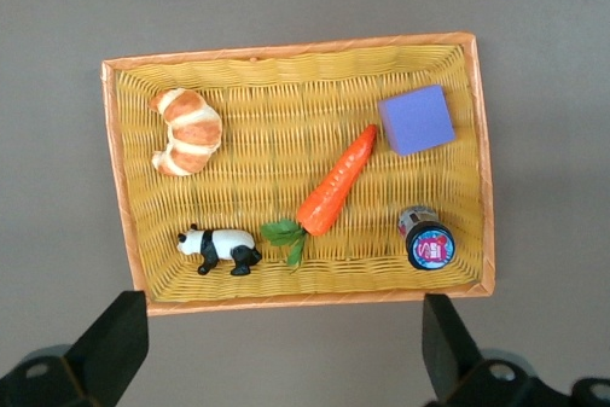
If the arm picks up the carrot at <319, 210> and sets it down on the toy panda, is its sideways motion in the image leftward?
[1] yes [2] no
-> 1
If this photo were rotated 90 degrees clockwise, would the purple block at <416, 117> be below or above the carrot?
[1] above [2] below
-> 2
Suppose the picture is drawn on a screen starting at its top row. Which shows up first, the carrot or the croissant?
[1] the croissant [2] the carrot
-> 1
